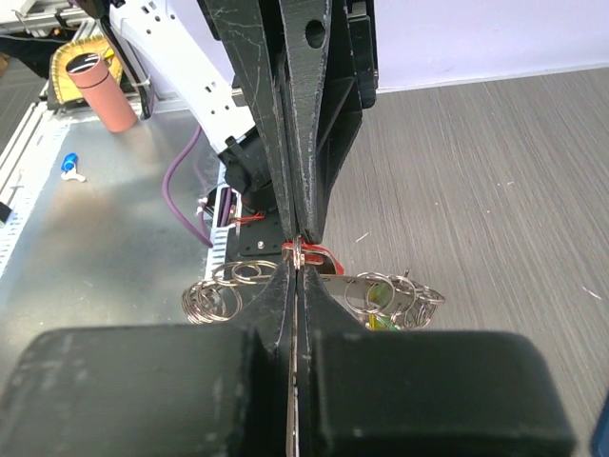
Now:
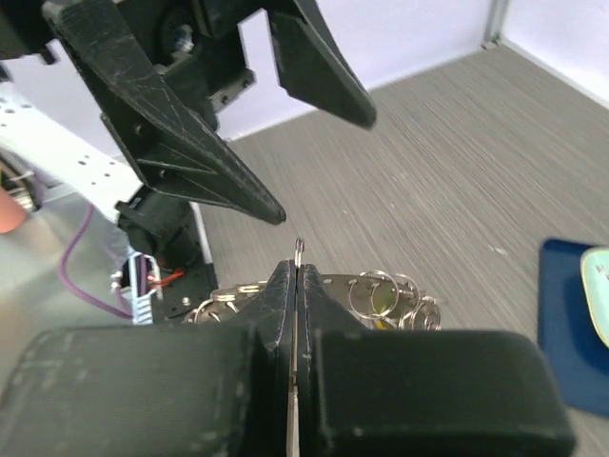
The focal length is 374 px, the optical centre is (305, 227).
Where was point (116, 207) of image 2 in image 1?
[227, 141]
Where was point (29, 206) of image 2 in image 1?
[139, 112]
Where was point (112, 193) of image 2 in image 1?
[227, 127]
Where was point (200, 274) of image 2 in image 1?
[279, 223]
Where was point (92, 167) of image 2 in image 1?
[216, 95]
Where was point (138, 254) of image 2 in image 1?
[226, 186]
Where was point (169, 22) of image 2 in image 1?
moved
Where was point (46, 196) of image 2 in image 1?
[155, 107]
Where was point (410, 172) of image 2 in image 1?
[518, 182]
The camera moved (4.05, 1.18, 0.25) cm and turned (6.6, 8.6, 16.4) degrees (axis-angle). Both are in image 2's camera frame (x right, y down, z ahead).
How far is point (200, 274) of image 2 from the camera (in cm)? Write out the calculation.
Same point in image 1: (279, 223)
Lens distortion: small
Without the rotation = (279, 223) rotated by (-6.6, -8.6, -16.4) degrees = (228, 282)
Shift in x = 228 - 200 = 28 px
Pixels from centre = 228 - 305 = -77 px
Depth = (focal length × move right - pixels from centre × move ahead) / shift = (374 × 4.05 - (-77) × 0.25) / 28 = (1514.7 - (-19.25)) / 28 = 1533.95 / 28 = 54.8 cm
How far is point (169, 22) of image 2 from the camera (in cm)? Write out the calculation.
Same point in image 1: it moved, so can't triangulate
Depth ≈ 18.0 cm
